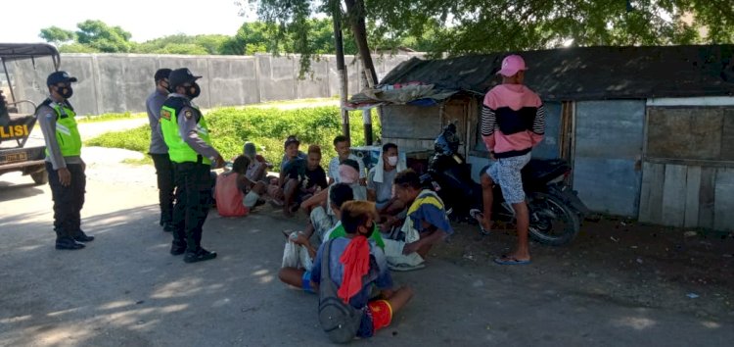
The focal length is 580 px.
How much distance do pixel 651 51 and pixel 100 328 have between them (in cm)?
655

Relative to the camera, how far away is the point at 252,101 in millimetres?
29562

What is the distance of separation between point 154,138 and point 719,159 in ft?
20.2

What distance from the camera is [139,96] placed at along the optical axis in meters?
25.6

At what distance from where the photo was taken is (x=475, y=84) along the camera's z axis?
808cm

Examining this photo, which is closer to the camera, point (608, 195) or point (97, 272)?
point (97, 272)

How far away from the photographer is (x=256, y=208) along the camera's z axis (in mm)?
8000

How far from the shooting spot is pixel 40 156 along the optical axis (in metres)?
9.55

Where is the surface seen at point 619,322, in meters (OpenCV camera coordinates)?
(1.81, 1.06, 4.16)

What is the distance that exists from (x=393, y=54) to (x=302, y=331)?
801 cm

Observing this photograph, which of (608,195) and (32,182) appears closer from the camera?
(608,195)

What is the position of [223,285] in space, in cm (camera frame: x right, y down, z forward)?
(-125, 98, 508)

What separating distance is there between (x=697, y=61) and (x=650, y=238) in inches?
81.7

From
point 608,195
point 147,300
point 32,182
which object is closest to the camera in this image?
point 147,300

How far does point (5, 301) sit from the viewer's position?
486 centimetres

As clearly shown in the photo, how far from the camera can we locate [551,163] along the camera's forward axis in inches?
238

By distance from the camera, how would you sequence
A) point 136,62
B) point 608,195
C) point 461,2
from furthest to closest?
1. point 136,62
2. point 461,2
3. point 608,195

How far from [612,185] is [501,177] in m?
2.10

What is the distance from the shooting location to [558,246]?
5930 millimetres

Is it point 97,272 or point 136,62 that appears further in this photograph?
point 136,62

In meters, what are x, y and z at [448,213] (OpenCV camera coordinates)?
(0.95, 0.46, 6.79)

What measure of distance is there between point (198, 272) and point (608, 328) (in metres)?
3.55

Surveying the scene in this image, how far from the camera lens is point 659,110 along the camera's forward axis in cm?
643
